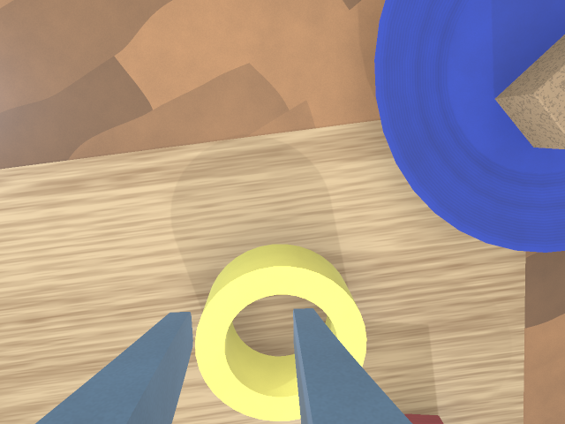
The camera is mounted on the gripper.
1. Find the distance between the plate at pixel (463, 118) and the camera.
The camera is 26.8 cm from the plate at pixel (463, 118).
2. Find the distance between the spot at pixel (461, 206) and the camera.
The camera is 26.9 cm from the spot at pixel (461, 206).
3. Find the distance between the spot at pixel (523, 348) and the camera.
The camera is 31.4 cm from the spot at pixel (523, 348).
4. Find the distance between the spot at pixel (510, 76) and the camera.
The camera is 26.3 cm from the spot at pixel (510, 76).
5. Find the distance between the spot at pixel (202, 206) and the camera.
The camera is 27.9 cm from the spot at pixel (202, 206).
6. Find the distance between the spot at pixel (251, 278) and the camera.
The camera is 24.1 cm from the spot at pixel (251, 278).
